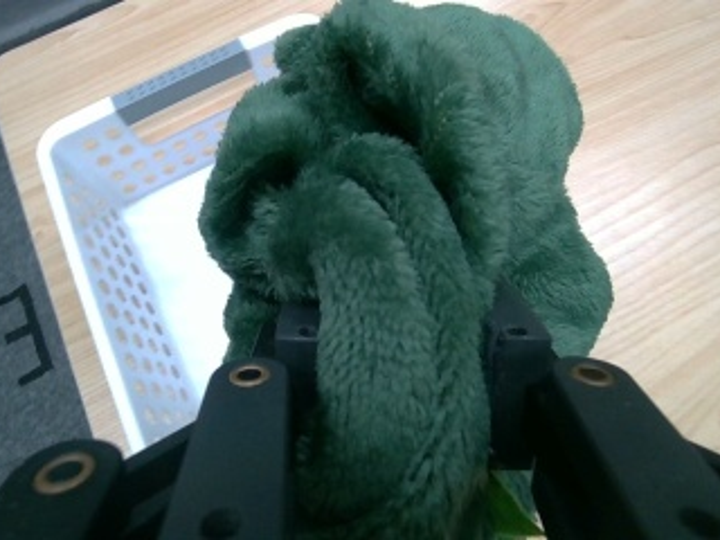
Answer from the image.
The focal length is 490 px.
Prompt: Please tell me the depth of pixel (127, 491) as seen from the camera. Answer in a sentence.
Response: The camera is 6.1 centimetres from pixel (127, 491).

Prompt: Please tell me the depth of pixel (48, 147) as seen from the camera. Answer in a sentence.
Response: The camera is 25.2 centimetres from pixel (48, 147).

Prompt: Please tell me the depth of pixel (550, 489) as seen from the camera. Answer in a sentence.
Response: The camera is 7.1 centimetres from pixel (550, 489).

